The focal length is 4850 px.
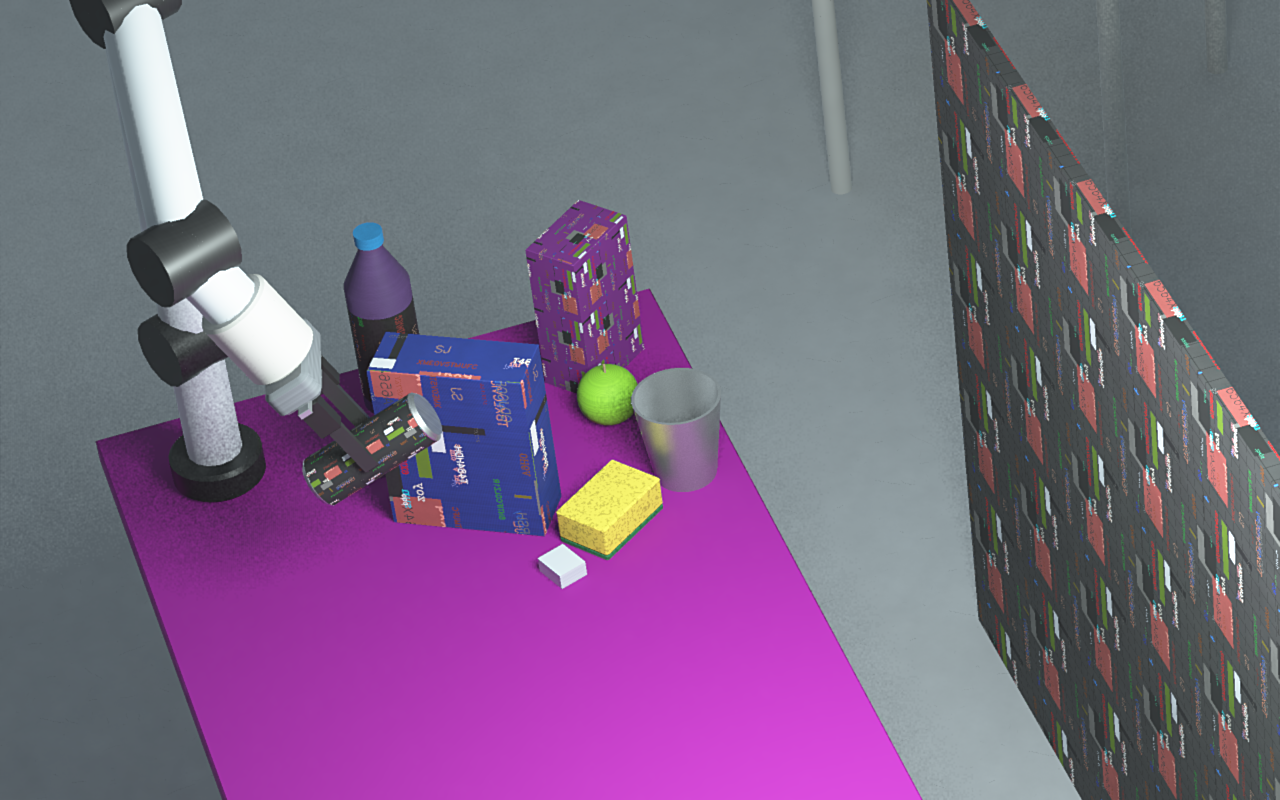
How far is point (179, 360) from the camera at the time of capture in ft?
15.761

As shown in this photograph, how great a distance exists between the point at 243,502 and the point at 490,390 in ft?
1.130

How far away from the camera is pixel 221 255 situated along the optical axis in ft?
14.716

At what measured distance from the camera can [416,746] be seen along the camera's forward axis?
4611 mm

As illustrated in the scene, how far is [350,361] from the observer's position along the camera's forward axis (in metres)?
6.072

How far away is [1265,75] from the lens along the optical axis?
249.54 inches

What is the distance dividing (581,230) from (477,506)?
31.3 centimetres

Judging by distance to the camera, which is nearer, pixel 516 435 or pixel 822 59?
pixel 516 435

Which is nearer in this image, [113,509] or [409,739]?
[409,739]

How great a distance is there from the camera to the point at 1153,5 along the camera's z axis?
6.490m

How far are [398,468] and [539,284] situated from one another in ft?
0.840

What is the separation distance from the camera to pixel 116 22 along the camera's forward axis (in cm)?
454.2

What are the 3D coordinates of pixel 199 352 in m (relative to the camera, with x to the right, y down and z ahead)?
(-0.438, -0.047, 4.817)

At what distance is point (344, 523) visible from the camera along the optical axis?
16.012ft

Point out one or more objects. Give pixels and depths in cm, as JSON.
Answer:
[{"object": "block", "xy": [562, 566], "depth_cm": 476.7}, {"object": "box", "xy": [584, 294], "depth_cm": 491.8}]

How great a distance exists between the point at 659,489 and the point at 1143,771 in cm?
61.7

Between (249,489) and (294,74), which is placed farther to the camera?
(294,74)

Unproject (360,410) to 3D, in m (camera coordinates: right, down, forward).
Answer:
(-0.269, 0.010, 4.656)
